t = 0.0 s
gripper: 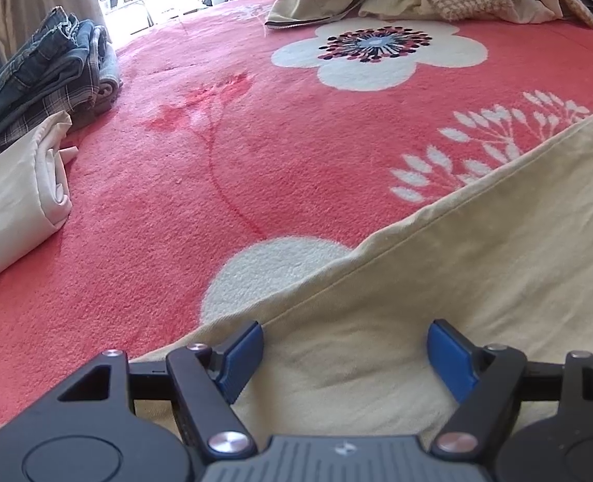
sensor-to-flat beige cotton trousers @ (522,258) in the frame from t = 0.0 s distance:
15.4 centimetres
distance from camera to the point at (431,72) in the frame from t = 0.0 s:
31.8 centimetres
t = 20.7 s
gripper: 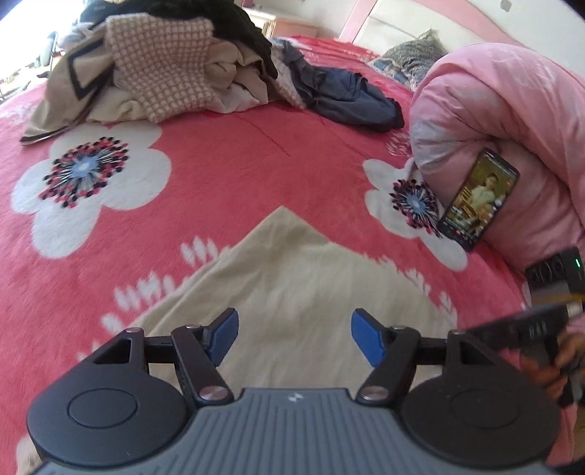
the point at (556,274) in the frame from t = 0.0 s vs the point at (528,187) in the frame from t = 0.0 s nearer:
The point at (556,274) in the frame from t = 0.0 s
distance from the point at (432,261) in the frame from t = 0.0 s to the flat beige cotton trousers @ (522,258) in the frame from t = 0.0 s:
4.4 centimetres
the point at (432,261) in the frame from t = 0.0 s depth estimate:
16.1 centimetres
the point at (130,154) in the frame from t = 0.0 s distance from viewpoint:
31.5 centimetres
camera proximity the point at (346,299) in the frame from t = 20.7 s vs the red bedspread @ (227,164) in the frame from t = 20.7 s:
The point at (346,299) in the frame from t = 20.7 s
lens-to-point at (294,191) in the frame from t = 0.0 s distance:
23.3 centimetres
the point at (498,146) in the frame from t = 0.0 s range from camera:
22.7 centimetres
